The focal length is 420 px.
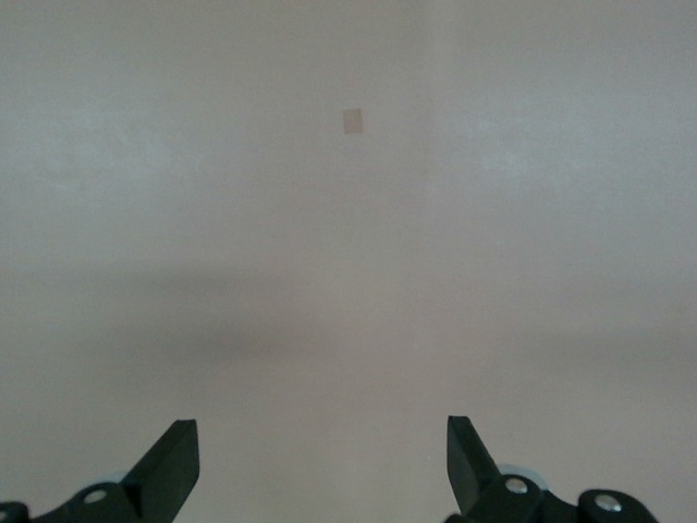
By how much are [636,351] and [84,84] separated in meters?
0.797

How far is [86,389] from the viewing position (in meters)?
0.582

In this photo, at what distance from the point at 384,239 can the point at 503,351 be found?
22.2 cm

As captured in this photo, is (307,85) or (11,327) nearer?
(307,85)

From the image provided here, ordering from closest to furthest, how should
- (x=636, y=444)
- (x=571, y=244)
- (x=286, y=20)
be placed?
(x=286, y=20)
(x=571, y=244)
(x=636, y=444)

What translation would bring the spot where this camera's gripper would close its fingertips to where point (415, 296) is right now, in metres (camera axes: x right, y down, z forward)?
(0.095, -0.022, 0.396)

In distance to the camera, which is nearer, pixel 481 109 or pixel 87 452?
pixel 481 109

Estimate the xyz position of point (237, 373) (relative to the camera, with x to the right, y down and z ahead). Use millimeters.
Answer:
(-156, 147, 578)

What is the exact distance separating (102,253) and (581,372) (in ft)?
2.171

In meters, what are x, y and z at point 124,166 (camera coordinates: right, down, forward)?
(-0.290, -0.128, 0.535)

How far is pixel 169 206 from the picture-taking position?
0.543 meters

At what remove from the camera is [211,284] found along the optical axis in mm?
559

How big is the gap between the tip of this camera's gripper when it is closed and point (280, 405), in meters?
0.451

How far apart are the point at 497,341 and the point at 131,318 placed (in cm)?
49.4

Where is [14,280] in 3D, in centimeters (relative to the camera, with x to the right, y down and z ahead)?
(-44.9, 1.9, 55.8)

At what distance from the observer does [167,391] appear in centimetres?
58.3

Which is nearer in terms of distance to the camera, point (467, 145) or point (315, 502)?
point (467, 145)

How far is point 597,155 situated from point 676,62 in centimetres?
13.8

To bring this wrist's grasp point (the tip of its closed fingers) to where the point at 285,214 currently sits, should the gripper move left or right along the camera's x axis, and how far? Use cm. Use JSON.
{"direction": "left", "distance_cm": 7.5}

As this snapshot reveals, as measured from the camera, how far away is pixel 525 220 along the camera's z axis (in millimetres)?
542

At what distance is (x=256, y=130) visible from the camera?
52.8cm

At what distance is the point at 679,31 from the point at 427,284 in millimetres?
426

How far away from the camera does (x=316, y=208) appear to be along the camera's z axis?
0.543m

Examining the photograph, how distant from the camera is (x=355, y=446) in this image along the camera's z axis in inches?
23.39

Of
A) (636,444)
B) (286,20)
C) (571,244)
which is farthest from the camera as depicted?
(636,444)

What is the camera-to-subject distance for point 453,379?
57.7cm

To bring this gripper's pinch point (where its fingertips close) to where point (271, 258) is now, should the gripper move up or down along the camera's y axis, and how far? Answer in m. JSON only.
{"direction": "up", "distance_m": 0.072}
